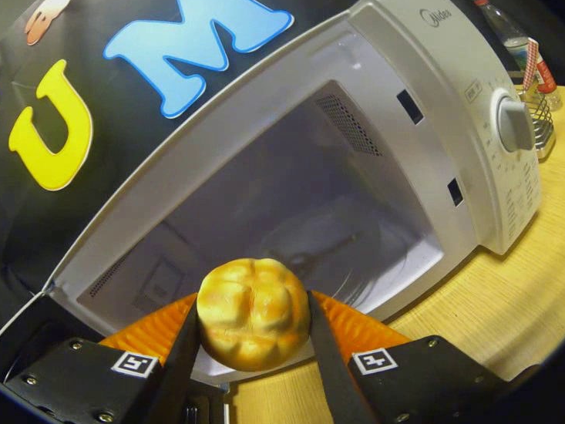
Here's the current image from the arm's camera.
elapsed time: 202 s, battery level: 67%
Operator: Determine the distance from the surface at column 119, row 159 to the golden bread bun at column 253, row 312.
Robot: 478 mm
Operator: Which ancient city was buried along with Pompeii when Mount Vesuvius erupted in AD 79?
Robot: Herculaneum was also buried by the eruption of Mount Vesuvius in AD 79.
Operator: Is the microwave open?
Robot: Yes, the microwave is open and its inside can be seen.
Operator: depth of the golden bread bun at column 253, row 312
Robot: 110 mm
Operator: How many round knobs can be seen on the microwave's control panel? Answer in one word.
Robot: One
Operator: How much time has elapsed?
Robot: The elapsed time is 202 seconds.
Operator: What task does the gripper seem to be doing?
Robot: It seems to be putting a bun into a microwave or taking it out.
